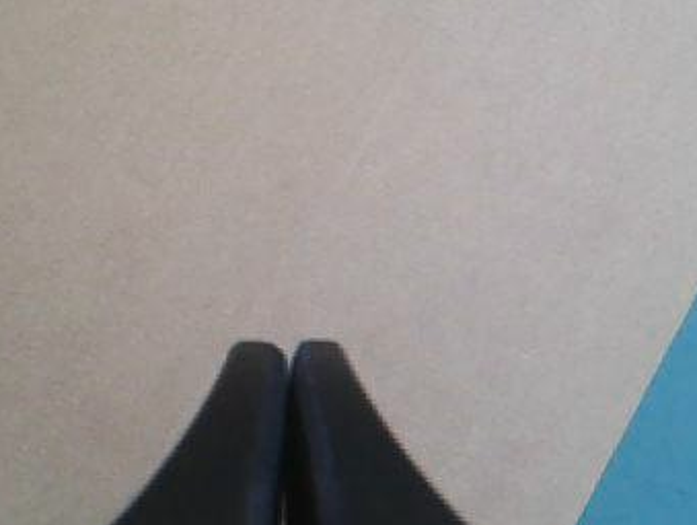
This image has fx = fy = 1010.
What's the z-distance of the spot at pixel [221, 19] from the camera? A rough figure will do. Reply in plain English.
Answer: Its depth is about 29 centimetres.
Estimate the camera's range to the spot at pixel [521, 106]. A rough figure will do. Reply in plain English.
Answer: It's about 29 centimetres away.
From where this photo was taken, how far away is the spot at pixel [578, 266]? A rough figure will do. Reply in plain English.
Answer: Looks like 29 centimetres.
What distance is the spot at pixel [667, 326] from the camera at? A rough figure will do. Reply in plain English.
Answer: I'd estimate 29 centimetres.
